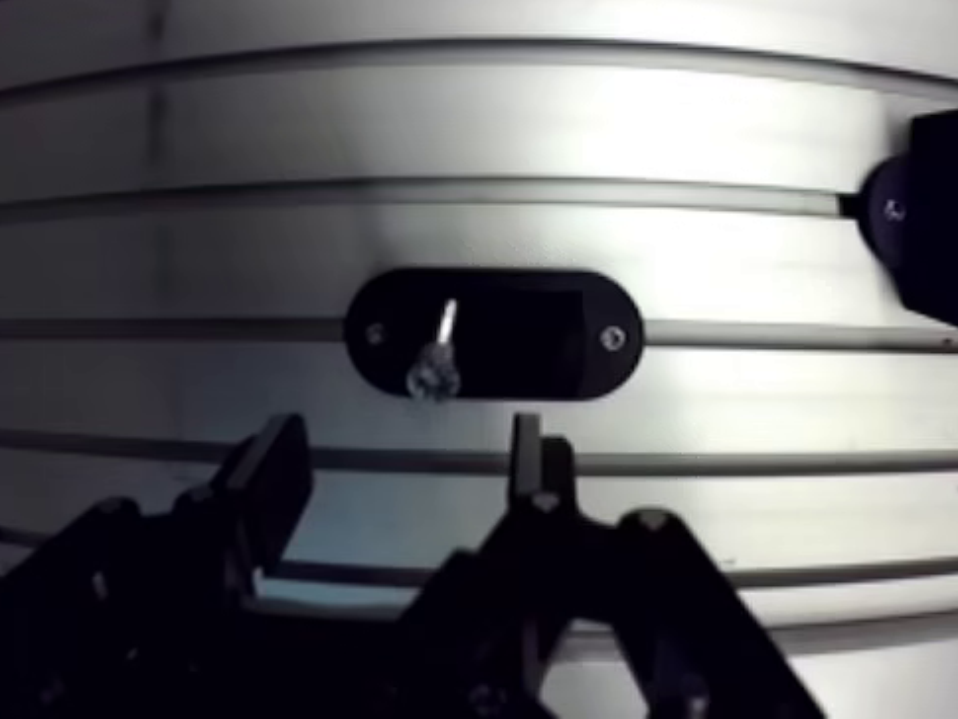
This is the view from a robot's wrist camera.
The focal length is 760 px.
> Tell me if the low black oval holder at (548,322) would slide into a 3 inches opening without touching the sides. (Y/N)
Y
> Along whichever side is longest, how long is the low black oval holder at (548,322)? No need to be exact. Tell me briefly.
My estimate is 4 inches.
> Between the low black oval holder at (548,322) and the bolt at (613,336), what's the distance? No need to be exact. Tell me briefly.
I'd say 1 inch.
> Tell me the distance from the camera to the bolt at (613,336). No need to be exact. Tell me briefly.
Looks like 10 inches.
